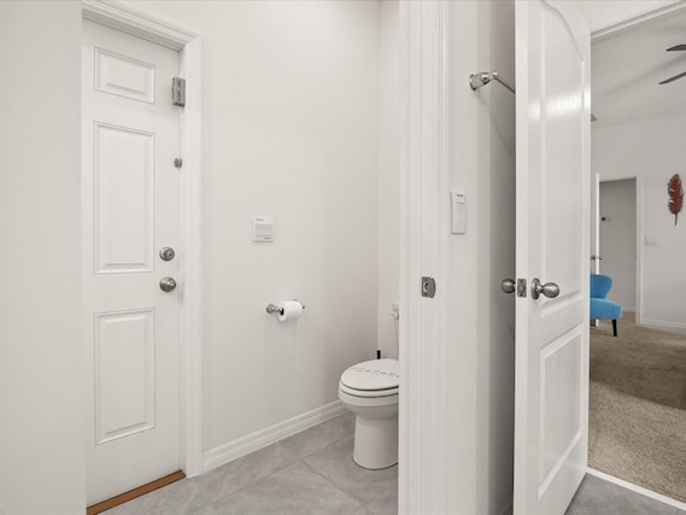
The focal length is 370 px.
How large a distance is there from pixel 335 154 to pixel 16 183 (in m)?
2.10

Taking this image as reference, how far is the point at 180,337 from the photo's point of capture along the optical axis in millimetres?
1733

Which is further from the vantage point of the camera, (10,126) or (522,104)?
(522,104)

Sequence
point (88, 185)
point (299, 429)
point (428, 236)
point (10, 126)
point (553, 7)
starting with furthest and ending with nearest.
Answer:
point (299, 429)
point (88, 185)
point (553, 7)
point (428, 236)
point (10, 126)

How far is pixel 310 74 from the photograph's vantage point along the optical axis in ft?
7.17

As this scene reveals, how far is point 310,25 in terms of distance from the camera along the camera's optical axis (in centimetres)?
218

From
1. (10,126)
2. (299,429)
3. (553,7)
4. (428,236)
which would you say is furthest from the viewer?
(299,429)

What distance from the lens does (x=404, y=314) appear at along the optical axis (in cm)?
107

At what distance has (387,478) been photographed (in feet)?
5.49

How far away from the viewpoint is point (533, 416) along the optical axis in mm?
1104

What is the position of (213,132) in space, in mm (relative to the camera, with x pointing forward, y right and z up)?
(1759, -611, 595)

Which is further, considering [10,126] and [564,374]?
[564,374]

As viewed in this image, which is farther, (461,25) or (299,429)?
(299,429)

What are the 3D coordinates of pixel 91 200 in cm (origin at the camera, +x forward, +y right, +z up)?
(151, -101, 23)

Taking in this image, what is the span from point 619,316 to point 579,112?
10.4ft

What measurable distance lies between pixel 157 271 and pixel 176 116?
72 centimetres

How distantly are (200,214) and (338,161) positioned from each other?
3.25 ft

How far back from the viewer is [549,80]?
3.94ft

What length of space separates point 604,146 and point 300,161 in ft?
15.6

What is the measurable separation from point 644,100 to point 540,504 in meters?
4.58

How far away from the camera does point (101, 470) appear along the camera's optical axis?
1.53 m

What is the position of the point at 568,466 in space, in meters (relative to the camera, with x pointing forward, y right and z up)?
(1.42, 0.89, -0.82)

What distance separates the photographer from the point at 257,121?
1.93 metres
